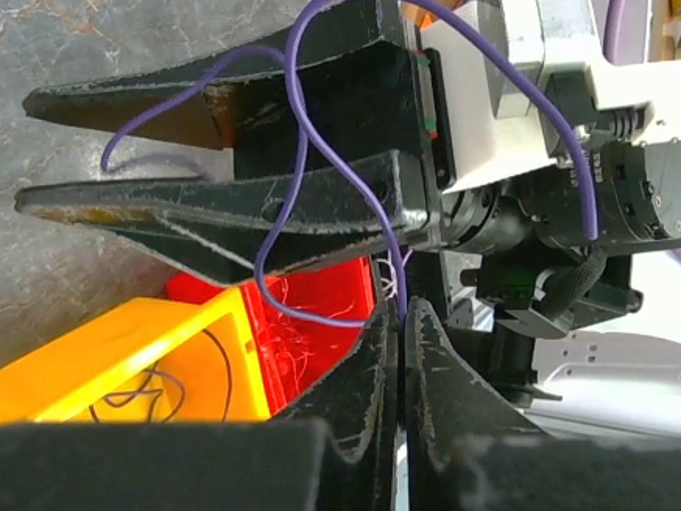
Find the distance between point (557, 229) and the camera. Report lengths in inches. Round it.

Approx. 9 inches.

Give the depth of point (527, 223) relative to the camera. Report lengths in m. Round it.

Approx. 0.27 meters.

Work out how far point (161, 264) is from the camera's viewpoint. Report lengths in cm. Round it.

Approx. 39 centimeters.

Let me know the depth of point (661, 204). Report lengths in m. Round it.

Approx. 0.21 meters.

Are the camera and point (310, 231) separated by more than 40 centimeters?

Nope.

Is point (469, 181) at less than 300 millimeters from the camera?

Yep.

